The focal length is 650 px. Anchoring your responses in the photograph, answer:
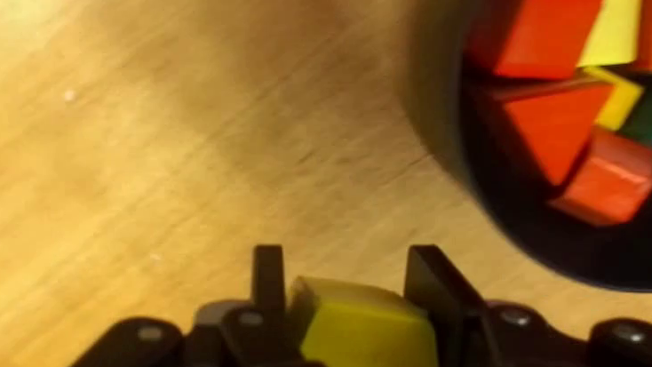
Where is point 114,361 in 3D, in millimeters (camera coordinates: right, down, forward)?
(-35, 30, 104)

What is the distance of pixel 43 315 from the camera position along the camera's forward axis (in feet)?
1.062

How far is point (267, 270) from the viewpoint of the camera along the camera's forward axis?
14.7cm

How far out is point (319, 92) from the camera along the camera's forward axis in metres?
0.312

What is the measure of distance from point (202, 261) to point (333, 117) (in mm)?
97

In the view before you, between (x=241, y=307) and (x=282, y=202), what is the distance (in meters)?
0.196

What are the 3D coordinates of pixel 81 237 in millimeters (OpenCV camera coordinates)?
(-124, 27, 316)

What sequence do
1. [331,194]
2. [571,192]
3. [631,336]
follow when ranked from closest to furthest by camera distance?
[631,336] → [571,192] → [331,194]

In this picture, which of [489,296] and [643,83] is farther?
[489,296]

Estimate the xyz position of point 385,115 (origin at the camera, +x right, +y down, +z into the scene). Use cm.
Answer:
(2.7, -3.1, 31.7)

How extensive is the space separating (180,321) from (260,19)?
15.6 cm

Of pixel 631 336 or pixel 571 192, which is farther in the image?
pixel 571 192

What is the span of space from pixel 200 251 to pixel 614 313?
215mm

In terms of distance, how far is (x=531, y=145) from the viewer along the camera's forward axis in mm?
285

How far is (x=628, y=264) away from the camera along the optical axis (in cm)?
27.6

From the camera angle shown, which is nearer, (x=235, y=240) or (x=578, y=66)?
(x=578, y=66)

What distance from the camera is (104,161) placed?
30.9cm

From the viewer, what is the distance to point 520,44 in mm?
275

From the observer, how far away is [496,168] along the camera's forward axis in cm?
30.2

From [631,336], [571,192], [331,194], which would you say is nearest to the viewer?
[631,336]

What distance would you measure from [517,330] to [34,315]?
0.276 meters

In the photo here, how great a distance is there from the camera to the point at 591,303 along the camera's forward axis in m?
0.351

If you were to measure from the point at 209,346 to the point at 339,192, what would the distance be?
207 millimetres
